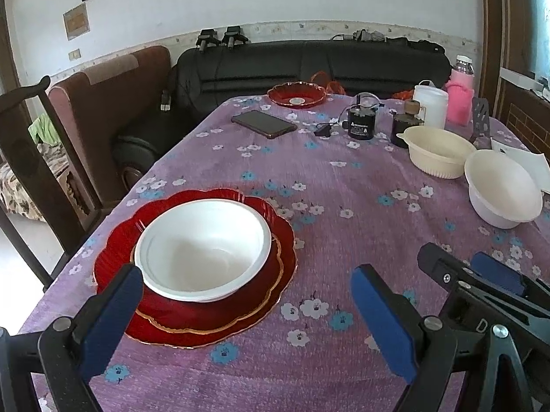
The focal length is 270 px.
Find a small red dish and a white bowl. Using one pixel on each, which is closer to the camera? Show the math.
Small red dish: pixel (296, 94), depth ≈ 75.2 cm
White bowl: pixel (204, 247), depth ≈ 30.3 cm
Compare the depths: 30.3 < 75.2
Closer to the camera: white bowl
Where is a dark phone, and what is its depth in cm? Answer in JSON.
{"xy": [264, 123], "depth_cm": 60.5}
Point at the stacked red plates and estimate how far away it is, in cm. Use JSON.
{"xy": [200, 315], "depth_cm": 21.4}
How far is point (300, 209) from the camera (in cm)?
36.1
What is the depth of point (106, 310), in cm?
7.5
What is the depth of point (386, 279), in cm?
24.8
